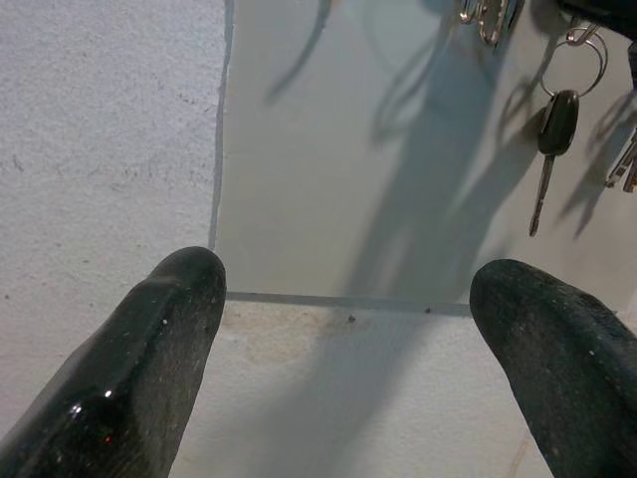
**Question:** Give an estimate of the distance between the spot at (96, 260) and the black-headed key at (555, 124).
**Answer:** 263 mm

**Question:** Report the depth value at the spot at (236, 37).
**Answer:** 195 mm

